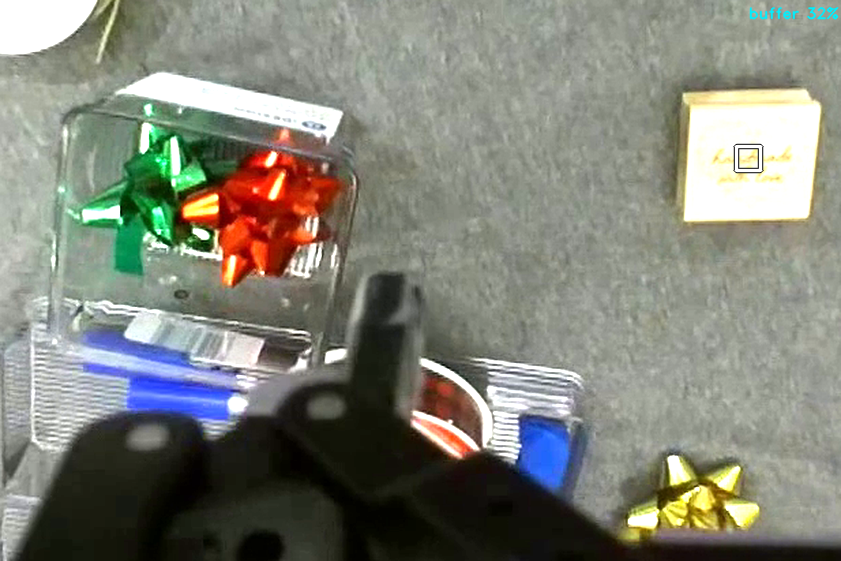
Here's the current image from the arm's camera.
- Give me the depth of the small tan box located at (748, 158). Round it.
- Roughly 0.40 m
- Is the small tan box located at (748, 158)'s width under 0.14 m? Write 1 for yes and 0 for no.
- 1
